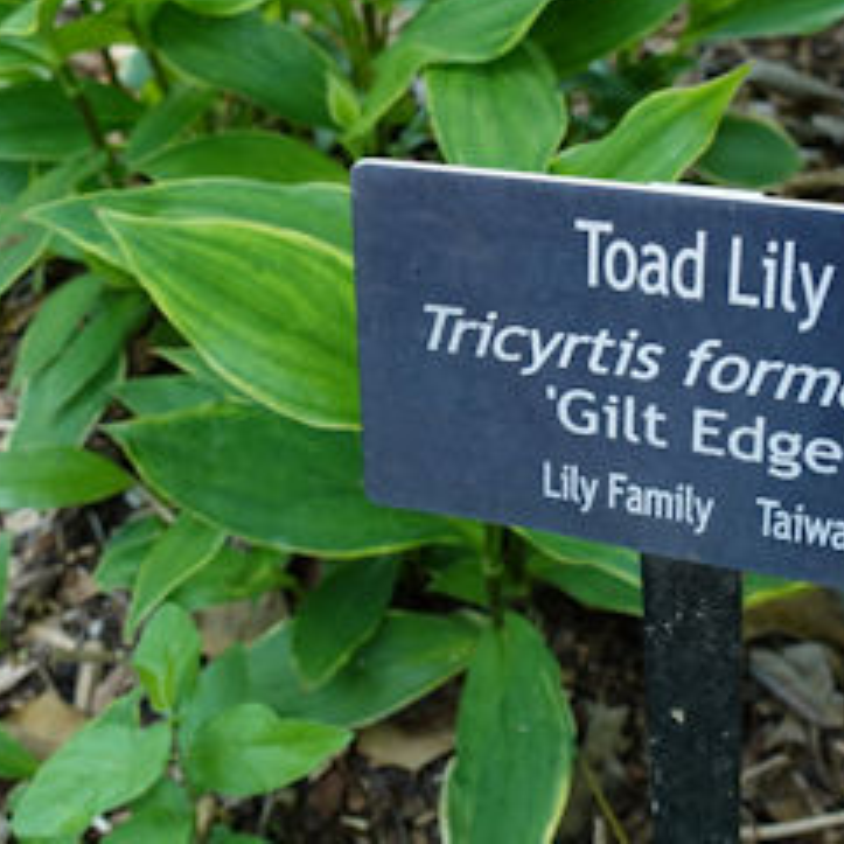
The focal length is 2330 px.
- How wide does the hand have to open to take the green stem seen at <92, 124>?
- 3mm.
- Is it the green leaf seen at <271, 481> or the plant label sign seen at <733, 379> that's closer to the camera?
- The plant label sign.
